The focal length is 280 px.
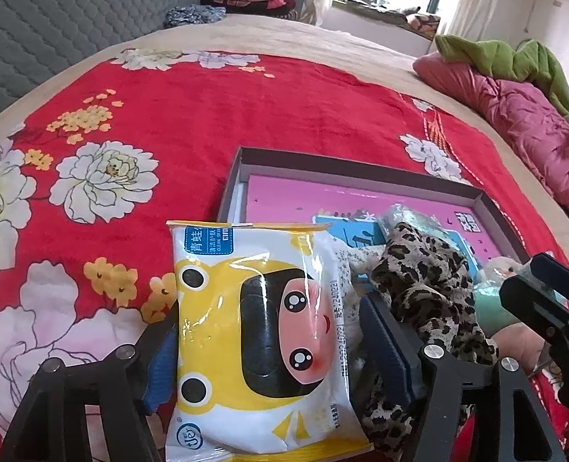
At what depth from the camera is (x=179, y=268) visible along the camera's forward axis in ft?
0.34

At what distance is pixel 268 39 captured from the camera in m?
0.74

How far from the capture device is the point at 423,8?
7.571 ft

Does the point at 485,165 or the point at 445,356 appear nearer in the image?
the point at 445,356

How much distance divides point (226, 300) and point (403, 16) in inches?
120.27

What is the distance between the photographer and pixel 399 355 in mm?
75

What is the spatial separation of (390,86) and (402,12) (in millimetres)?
2441

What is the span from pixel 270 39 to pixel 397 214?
804 mm

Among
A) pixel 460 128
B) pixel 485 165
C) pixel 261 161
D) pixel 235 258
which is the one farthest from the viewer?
pixel 460 128

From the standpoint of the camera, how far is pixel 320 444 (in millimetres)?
77

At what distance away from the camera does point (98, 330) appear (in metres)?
0.14

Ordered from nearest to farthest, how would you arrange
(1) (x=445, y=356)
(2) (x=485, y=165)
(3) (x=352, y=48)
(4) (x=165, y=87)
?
(1) (x=445, y=356) < (4) (x=165, y=87) < (2) (x=485, y=165) < (3) (x=352, y=48)

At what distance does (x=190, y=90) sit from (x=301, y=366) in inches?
14.87

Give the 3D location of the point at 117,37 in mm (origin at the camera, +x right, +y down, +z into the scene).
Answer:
(-496, -570, 569)

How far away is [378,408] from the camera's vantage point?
0.09m

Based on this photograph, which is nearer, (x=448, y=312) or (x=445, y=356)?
(x=445, y=356)

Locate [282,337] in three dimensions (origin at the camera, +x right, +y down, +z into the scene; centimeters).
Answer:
(-0.1, 3.9, 9.7)

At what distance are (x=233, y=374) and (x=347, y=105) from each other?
0.42 metres

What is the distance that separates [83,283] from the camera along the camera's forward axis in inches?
5.80

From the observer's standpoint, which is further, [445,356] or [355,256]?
[355,256]

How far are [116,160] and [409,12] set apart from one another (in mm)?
3095

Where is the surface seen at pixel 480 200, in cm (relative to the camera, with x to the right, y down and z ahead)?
(24.9, -3.7, 29.1)

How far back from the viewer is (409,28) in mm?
2020
